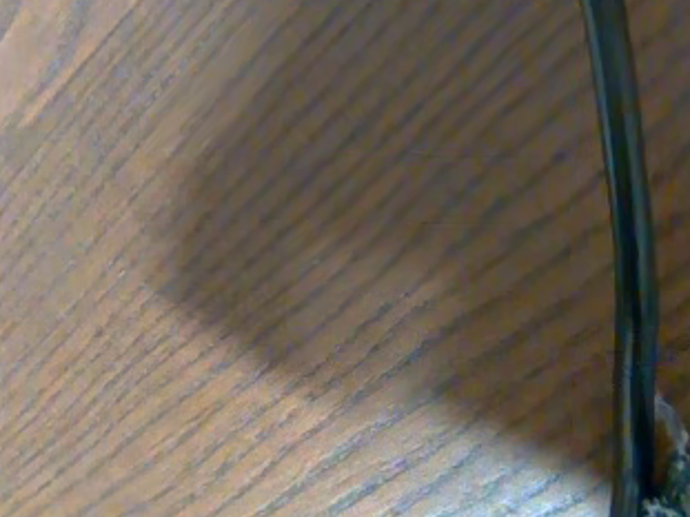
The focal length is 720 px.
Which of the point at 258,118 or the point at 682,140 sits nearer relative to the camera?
the point at 682,140

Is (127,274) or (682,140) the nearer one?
(682,140)

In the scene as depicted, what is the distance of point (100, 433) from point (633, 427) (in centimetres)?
10.3

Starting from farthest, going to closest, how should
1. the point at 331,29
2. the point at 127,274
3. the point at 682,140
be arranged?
the point at 127,274
the point at 331,29
the point at 682,140

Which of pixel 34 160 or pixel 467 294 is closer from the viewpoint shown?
pixel 467 294

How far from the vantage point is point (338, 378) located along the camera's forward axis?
123 millimetres

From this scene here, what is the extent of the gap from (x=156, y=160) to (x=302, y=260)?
0.038m

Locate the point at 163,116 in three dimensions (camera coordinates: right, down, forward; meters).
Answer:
(-0.036, -0.028, 0.138)

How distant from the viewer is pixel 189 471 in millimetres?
138

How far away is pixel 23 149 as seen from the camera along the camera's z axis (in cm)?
15.6

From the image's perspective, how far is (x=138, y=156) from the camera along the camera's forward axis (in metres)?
0.141

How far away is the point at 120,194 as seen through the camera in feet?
0.470

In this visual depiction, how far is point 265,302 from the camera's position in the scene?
12.9cm

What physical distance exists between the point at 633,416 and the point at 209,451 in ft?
0.246

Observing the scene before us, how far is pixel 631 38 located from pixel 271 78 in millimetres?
58

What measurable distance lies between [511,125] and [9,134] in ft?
0.368

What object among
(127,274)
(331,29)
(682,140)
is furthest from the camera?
(127,274)

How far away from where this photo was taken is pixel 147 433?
0.142m

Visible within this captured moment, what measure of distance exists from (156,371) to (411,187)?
0.064 metres

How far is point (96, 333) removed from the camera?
147mm

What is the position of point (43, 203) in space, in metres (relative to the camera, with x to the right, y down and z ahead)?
(-0.067, -0.012, 0.153)

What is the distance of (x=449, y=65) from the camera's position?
0.370ft

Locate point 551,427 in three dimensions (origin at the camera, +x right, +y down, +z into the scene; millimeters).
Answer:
(30, 25, 108)
